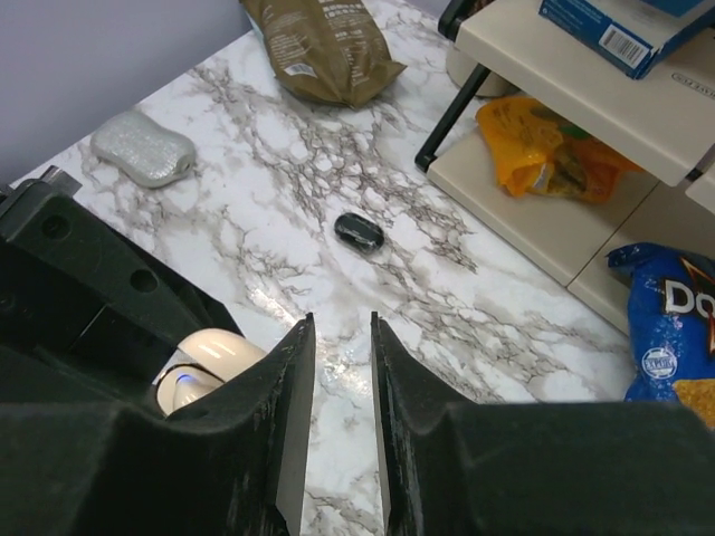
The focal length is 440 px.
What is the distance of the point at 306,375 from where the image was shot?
0.408 ft

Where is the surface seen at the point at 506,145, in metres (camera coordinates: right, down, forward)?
(0.178, -0.151, 0.531)

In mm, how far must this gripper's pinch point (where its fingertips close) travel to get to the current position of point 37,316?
113

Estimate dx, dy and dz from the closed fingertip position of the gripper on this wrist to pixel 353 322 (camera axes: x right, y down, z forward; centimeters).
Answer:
(-0.2, 4.2, 37.3)

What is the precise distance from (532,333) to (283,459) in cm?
48.0

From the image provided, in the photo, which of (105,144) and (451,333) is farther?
(105,144)

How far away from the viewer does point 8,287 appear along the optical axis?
14.8 centimetres

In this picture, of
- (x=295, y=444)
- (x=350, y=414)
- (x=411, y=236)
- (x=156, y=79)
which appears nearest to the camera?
(x=295, y=444)

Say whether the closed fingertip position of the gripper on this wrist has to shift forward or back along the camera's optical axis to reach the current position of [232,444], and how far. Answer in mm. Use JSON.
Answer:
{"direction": "back", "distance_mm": 92}

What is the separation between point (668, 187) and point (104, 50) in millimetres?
797

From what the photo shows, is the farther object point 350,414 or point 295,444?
point 350,414

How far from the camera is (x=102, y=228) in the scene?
152 millimetres

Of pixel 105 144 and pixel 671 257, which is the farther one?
pixel 105 144

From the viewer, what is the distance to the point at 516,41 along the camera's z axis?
0.39 m

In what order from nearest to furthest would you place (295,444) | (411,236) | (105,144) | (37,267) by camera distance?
(295,444) < (37,267) < (411,236) < (105,144)

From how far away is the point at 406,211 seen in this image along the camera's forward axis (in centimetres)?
58.5

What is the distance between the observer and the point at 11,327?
0.502ft

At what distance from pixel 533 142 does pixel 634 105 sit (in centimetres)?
15.0

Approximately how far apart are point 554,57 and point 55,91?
25.17 inches

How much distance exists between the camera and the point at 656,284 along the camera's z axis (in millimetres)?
431

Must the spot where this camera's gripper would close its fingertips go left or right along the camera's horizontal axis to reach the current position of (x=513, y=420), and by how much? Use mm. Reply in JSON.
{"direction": "right", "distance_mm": 18}

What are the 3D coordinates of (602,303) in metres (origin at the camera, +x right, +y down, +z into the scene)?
(0.280, 0.038, 0.503)

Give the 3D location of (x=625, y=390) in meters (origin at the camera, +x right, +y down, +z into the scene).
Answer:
(0.297, 0.134, 0.487)

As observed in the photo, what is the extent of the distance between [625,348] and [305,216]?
422 mm

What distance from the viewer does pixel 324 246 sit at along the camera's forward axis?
0.56m

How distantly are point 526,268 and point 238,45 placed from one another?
0.58m

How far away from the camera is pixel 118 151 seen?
608 mm
